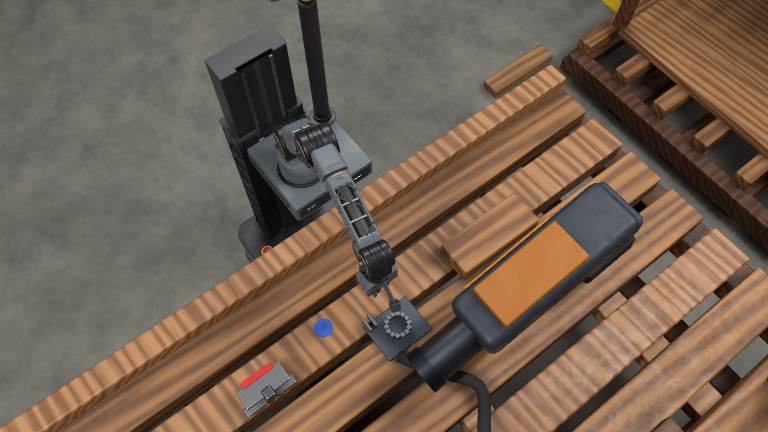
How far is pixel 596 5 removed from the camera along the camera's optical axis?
147.36 inches

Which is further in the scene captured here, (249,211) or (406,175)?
(249,211)

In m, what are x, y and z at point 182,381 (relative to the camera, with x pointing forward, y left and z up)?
(1.900, 0.567, -0.465)

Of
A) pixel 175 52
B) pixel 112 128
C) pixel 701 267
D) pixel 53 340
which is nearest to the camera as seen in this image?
pixel 701 267

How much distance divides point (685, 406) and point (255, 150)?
1.56m

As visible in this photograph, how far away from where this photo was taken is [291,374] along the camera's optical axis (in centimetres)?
187.0

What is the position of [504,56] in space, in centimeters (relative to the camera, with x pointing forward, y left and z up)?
(357.7, -63.8, 84.4)

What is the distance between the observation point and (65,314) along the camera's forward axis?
2920mm

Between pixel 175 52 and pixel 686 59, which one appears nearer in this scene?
pixel 686 59

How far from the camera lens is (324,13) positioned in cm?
371.3

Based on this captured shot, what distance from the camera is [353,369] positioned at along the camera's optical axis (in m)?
1.92

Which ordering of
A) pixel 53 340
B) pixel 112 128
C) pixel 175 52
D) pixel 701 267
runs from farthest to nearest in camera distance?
1. pixel 175 52
2. pixel 112 128
3. pixel 53 340
4. pixel 701 267

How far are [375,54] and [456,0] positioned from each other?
1.940ft

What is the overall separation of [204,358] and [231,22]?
90.70 inches

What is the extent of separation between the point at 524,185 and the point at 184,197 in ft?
5.62

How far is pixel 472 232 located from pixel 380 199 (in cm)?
30.1

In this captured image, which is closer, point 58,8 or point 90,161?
point 90,161

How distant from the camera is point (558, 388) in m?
1.89

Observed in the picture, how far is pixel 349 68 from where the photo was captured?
353.8 cm

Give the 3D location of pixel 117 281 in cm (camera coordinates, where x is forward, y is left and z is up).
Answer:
(299.0, 117.9, -29.0)

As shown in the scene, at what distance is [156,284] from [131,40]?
1.44 m

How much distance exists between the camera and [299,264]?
2.04 meters

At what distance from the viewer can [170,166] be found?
3263mm
